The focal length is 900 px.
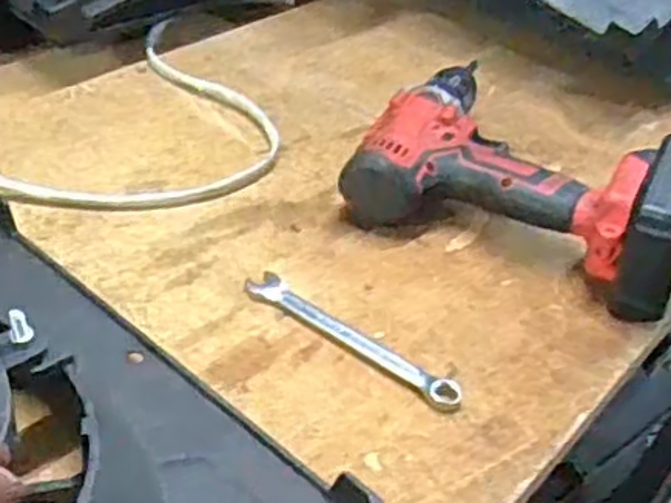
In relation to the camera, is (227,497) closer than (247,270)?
Yes

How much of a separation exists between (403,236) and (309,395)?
15.1 cm

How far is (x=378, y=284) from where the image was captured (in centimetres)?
52.1

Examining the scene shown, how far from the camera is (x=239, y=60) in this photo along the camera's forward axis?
0.729m

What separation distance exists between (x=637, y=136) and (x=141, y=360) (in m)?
0.439

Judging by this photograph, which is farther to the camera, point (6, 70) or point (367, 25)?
point (367, 25)

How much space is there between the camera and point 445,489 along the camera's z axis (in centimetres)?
40.9

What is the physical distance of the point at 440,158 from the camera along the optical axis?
55.5 centimetres

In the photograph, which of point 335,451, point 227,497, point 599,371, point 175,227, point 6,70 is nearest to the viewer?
point 227,497

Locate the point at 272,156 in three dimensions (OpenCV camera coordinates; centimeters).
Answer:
(-4.3, -6.5, 61.5)

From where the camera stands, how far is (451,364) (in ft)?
1.546

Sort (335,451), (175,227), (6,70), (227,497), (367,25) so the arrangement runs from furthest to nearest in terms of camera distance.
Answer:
1. (367,25)
2. (6,70)
3. (175,227)
4. (335,451)
5. (227,497)

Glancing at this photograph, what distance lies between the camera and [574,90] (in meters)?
0.750

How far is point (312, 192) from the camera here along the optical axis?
1.919 feet

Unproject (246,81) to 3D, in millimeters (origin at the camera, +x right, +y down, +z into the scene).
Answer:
(-70, -133, 701)

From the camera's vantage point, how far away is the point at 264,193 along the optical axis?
0.579 m

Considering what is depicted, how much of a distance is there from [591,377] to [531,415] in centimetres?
4.6

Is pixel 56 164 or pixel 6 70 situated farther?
pixel 6 70

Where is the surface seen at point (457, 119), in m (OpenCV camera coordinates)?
(0.080, -0.087, 0.597)

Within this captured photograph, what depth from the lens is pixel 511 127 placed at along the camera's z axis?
698 mm

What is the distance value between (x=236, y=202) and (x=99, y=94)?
0.558ft

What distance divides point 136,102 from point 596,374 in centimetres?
37.8

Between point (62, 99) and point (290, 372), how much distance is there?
0.316 m
